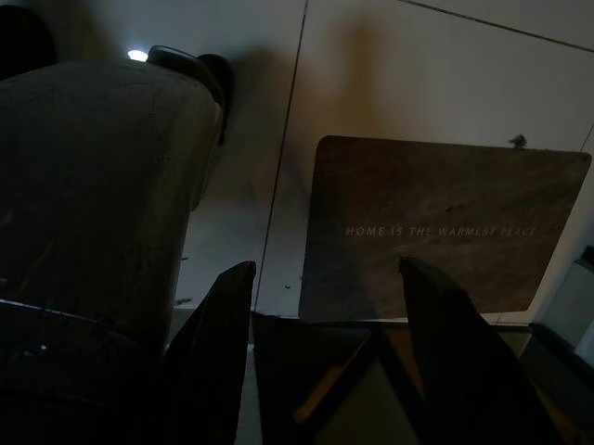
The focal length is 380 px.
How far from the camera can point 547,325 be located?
82.2 cm

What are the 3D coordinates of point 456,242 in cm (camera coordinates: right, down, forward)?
(30.1, 4.9, 71.9)

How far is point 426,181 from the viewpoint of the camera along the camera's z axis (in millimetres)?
662

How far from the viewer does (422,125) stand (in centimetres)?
62.2

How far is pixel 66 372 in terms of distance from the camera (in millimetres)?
69

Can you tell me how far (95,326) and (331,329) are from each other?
71.4cm

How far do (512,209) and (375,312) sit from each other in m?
0.33

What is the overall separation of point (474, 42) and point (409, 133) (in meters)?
0.16

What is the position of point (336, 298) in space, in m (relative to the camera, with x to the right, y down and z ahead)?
(0.072, 0.159, 0.724)

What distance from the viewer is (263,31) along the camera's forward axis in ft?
1.74

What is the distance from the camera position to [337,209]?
656 mm

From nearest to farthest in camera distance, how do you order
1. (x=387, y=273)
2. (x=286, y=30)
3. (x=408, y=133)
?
1. (x=286, y=30)
2. (x=408, y=133)
3. (x=387, y=273)

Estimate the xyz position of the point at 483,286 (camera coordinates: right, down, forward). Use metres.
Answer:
(0.376, 0.142, 0.765)

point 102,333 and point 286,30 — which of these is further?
point 286,30

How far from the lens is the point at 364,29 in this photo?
0.55 m

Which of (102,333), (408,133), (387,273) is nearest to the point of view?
(102,333)

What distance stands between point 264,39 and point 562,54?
0.48m

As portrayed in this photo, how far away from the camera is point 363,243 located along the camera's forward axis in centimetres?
68.9

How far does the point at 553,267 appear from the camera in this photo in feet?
2.55

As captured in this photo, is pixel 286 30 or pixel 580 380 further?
pixel 580 380

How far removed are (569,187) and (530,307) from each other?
0.27 m

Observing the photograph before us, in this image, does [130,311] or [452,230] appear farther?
[452,230]

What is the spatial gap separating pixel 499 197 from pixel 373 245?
0.825 feet
